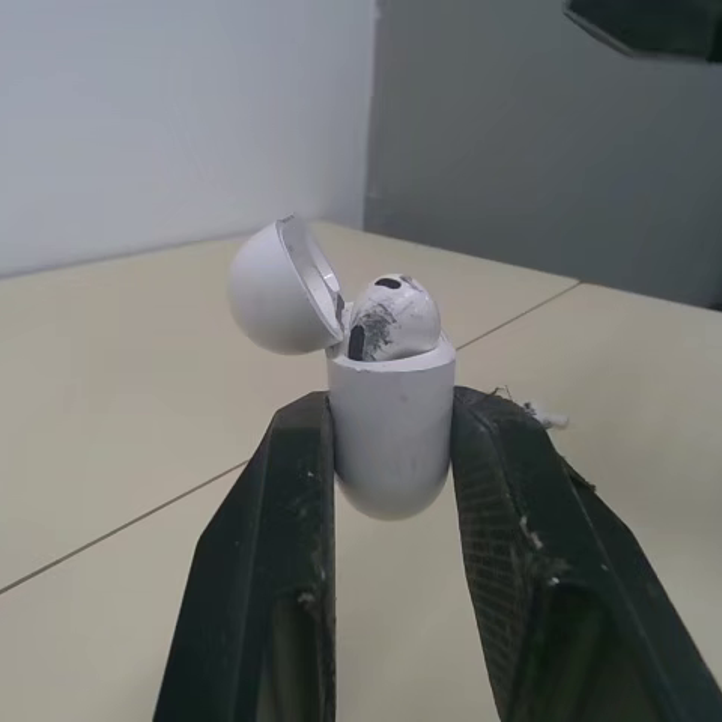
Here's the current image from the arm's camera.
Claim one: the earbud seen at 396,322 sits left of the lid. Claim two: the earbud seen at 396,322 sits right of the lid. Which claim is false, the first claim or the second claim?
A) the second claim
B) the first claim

B)

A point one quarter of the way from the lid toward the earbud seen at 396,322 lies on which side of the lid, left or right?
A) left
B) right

B)

